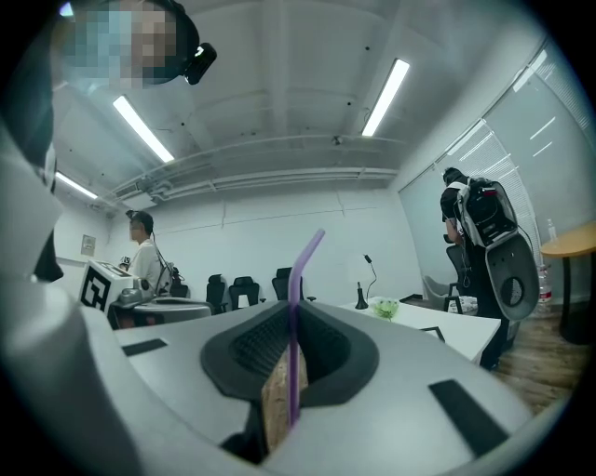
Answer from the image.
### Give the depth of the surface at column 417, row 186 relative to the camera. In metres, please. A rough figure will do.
The surface at column 417, row 186 sits about 2.21 metres away.

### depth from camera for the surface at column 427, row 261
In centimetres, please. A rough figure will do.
Close to 216 centimetres.

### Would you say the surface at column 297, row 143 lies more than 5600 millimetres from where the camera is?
no

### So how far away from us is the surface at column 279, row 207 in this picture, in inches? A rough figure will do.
Around 111 inches.

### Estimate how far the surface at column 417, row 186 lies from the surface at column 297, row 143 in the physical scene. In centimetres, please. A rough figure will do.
Just about 259 centimetres.

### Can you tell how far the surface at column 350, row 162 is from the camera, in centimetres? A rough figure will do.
303 centimetres, roughly.

